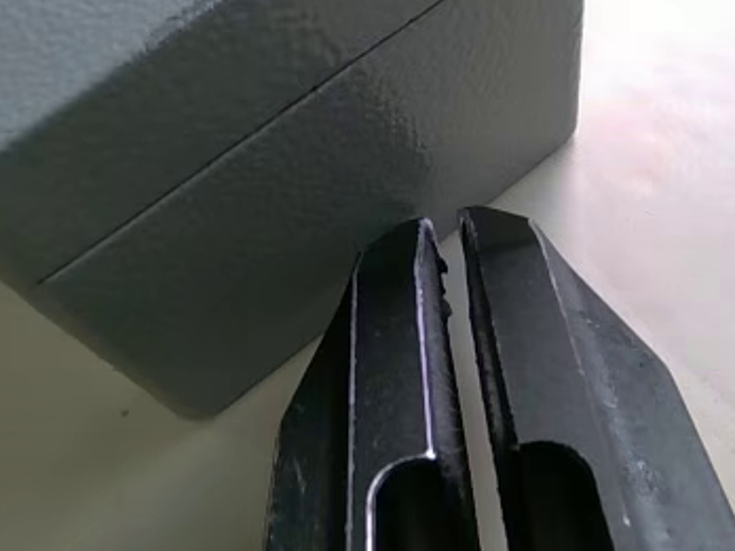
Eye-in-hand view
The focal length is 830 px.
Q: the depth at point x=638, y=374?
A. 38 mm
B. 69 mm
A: B. 69 mm
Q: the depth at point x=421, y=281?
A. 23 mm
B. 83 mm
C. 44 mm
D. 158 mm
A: B. 83 mm
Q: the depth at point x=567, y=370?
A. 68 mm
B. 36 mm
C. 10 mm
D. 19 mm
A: A. 68 mm
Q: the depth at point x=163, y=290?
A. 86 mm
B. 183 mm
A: A. 86 mm
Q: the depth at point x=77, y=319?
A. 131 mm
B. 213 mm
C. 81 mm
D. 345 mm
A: C. 81 mm
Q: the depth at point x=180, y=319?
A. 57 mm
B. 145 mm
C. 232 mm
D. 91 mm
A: D. 91 mm
